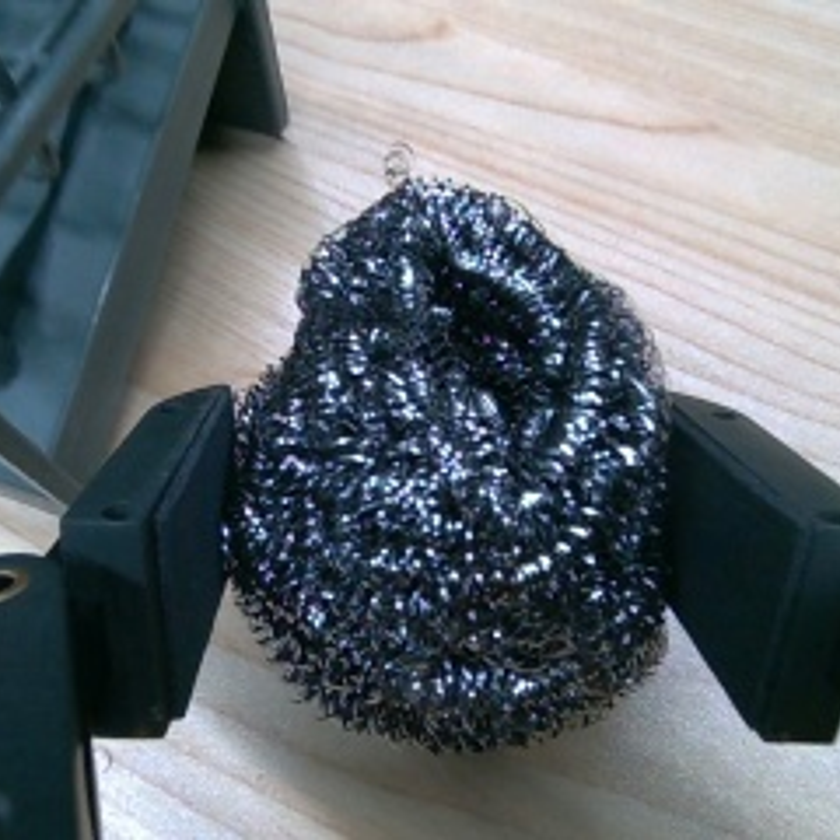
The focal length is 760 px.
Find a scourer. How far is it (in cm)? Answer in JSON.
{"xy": [442, 530], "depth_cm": 7.9}
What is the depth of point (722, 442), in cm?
8.5
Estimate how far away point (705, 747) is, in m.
0.11
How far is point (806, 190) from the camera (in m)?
0.15
